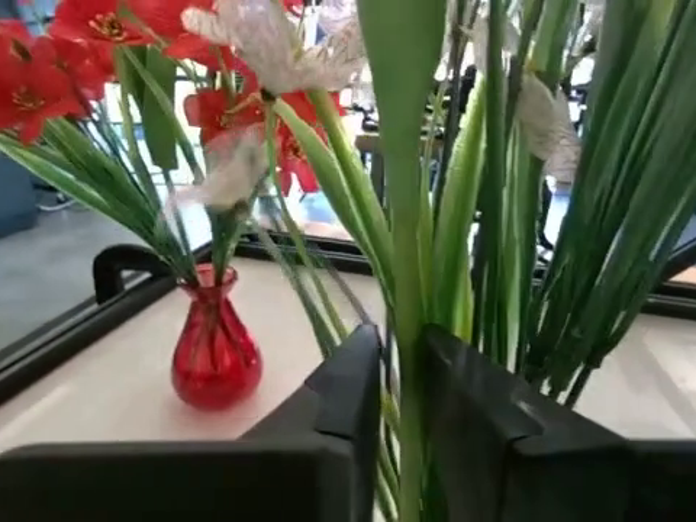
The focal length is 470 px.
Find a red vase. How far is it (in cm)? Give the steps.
Position in the image: (216, 355)
Edges: (211, 409), (230, 268)
Span in pixels = sqrt((230 - 211)**2 + (409 - 268)**2) = 142 px
True span ~ 10.8 cm
Depth = focal length * true span / span in pixels = 470 * 10.8 / 142 = 35.7 cm
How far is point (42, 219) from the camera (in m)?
3.476
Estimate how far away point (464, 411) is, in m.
0.073
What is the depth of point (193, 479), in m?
0.036
